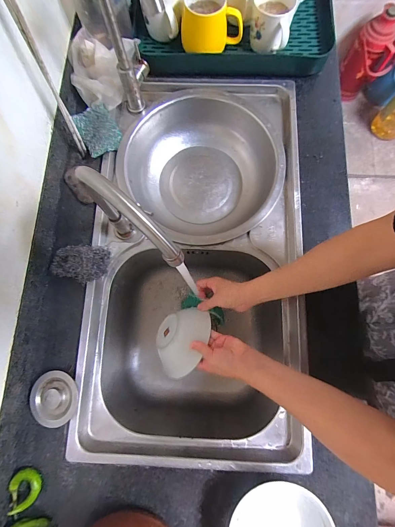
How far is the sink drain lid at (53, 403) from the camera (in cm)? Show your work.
Endpoints: (53, 370), (53, 428)
Real size ≈ 9.7 cm
Size in pixels = 428 − 370 = 58 px
Focal length ≈ 260 px
Distance from the camera = focal length × real size ÷ size in pixels = 260 × 9.7 ÷ 58 = 43.5 cm
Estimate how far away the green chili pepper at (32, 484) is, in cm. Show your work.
Endpoints: (23, 467), (22, 512)
Real size ≈ 7.0 cm
Size in pixels = √((23 − 22)² + (512 − 467)²) = 45 px
Distance from the camera = focal length × real size ÷ size in pixels = 260 × 7.0 ÷ 45 = 40.4 cm
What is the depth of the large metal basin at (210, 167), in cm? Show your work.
Endpoints: (115, 168), (286, 168)
Real size ≈ 38.4 cm
Size in pixels = 286 − 115 = 171 px
Distance from the camera = focal length × real size ÷ size in pixels = 260 × 38.4 ÷ 171 = 58.4 cm
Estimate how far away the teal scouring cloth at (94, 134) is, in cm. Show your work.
Endpoints: (88, 107), (110, 152)
Real size ≈ 10.4 cm
Size in pixels = √((110 − 88)² + (152 − 107)²) = 50 px
Distance from the camera = focal length × real size ÷ size in pixels = 260 × 10.4 ÷ 50 = 54.1 cm
